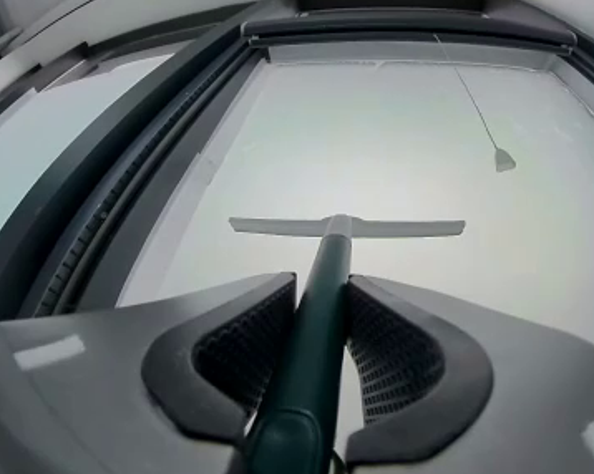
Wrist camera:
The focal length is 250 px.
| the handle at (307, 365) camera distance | 8 centimetres |
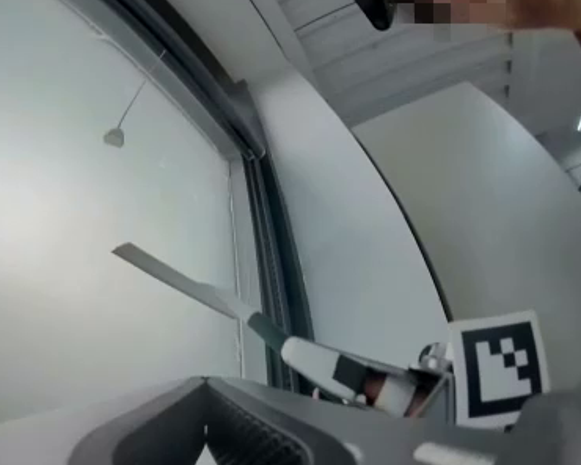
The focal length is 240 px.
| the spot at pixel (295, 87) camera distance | 95 centimetres |
